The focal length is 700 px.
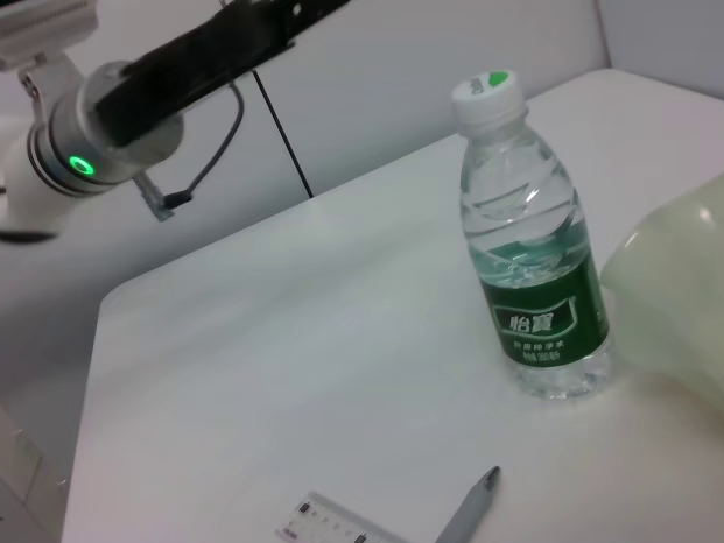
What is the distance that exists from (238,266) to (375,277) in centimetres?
17.3

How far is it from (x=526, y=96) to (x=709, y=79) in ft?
0.661

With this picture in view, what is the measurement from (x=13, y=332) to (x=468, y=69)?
554 millimetres

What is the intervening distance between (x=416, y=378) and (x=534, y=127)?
1.189ft

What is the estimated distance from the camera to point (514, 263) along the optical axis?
1.118 feet

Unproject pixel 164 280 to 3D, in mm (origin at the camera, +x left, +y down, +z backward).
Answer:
(198, 9, -716)

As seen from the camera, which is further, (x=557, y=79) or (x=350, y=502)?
(x=557, y=79)

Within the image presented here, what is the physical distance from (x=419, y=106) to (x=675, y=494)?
53.6cm

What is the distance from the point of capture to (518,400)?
39.9 cm

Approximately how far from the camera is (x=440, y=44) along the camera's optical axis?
29.06 inches

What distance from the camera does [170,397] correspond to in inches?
20.89

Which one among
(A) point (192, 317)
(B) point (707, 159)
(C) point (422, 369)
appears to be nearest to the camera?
(C) point (422, 369)

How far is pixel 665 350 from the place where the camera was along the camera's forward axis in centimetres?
32.7

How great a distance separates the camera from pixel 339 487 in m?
0.392

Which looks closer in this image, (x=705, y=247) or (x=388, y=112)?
(x=705, y=247)

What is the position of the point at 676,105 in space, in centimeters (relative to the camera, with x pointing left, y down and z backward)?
(-28.3, -14.9, -63.6)

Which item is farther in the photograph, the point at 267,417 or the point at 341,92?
the point at 341,92

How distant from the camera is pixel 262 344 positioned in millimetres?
547

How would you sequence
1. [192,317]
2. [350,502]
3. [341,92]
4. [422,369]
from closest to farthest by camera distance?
[350,502] → [422,369] → [192,317] → [341,92]

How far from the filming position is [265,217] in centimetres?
78.5

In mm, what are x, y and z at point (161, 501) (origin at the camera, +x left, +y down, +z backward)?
(122, 141, -436)

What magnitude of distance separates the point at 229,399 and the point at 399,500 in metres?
0.176

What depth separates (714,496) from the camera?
1.010ft
